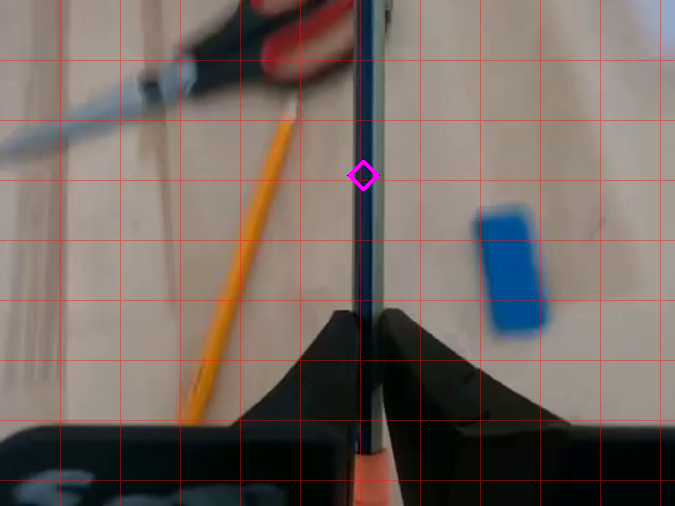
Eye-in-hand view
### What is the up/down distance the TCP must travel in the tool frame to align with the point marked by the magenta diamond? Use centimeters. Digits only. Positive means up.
+3.6

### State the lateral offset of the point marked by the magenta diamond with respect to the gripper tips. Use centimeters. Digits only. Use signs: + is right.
-0.1

